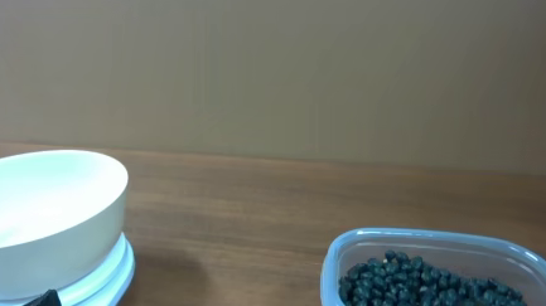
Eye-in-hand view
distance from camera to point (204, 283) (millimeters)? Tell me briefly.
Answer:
It's about 374 mm away.
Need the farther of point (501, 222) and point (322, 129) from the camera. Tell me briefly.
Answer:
Point (322, 129), I'd say.
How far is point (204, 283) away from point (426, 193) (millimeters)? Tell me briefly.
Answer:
It comes to 319 mm.
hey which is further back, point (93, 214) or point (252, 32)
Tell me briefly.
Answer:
That would be point (252, 32).
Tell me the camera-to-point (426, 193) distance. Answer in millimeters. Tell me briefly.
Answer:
Maybe 539 mm.
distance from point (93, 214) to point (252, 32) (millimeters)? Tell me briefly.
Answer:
Best guess: 375 mm.
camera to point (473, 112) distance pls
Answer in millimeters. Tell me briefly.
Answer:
575 mm or so.
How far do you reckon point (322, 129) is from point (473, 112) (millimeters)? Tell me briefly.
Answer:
Roughly 210 mm in a straight line.
